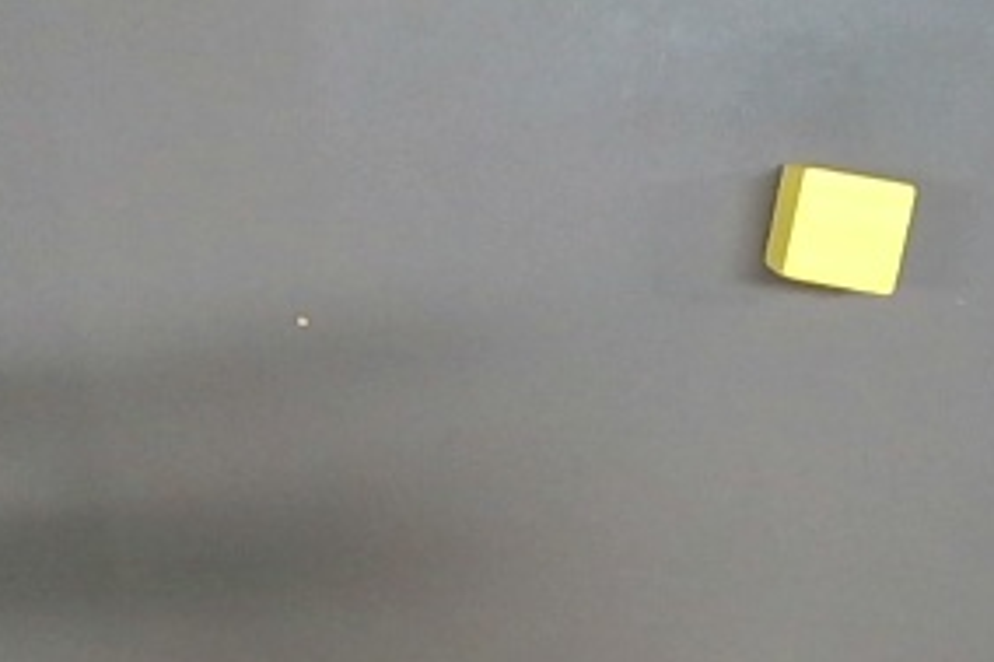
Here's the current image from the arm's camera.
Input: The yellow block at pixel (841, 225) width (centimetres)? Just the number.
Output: 5.5
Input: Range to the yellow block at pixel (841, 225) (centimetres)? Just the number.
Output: 58.8
